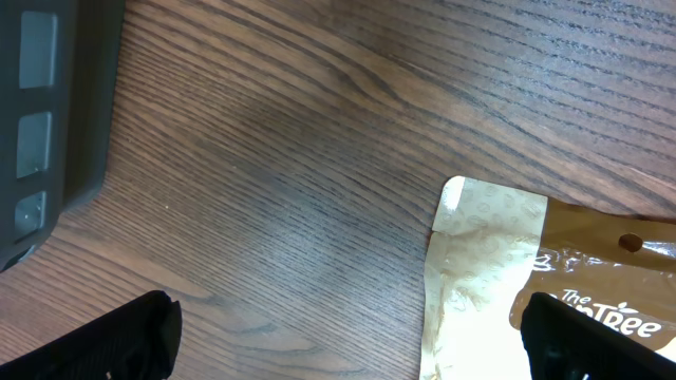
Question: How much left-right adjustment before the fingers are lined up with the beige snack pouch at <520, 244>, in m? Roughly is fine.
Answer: Maybe 0.08 meters right.

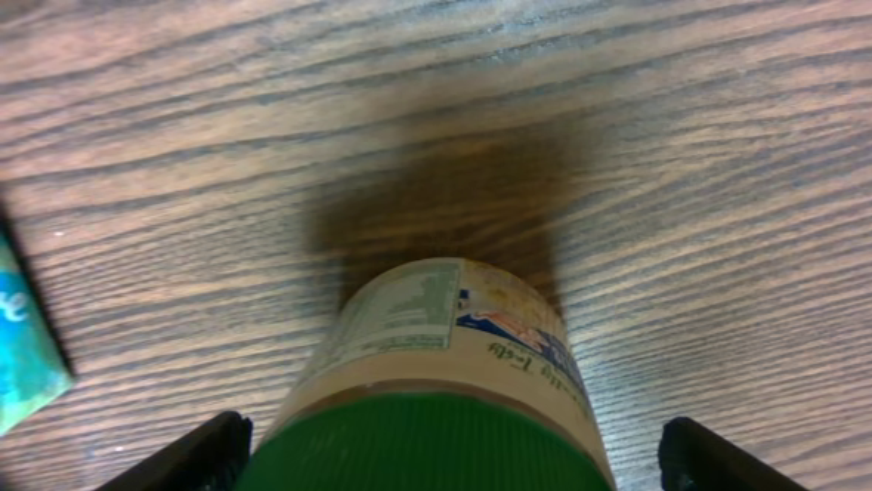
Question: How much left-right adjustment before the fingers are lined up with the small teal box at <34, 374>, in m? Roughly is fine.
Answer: Maybe 0.12 meters left.

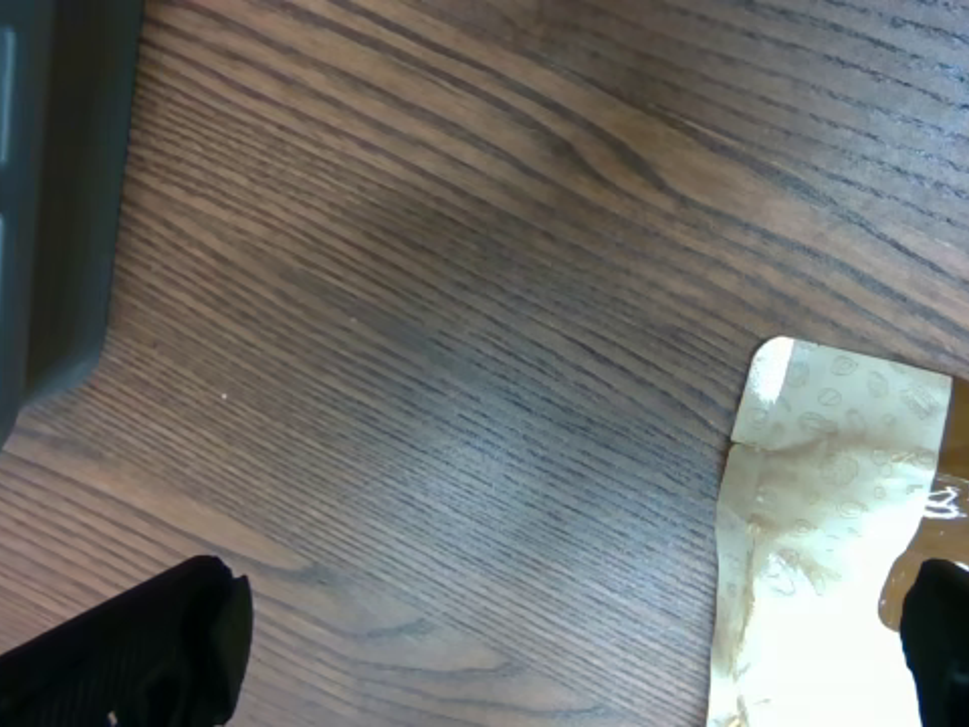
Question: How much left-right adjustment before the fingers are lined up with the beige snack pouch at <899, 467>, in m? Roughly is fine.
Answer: Maybe 0.08 meters right.

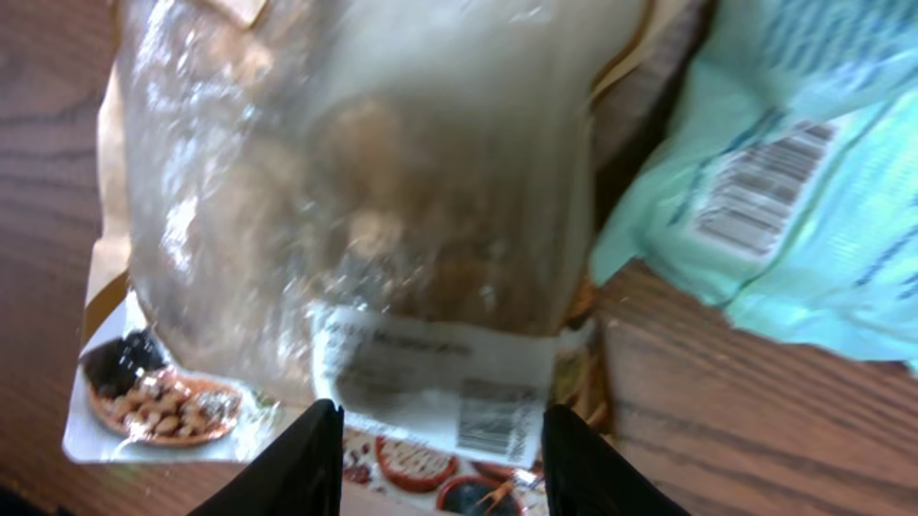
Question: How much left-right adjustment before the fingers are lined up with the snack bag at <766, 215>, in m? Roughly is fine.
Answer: Maybe 0.06 meters right.

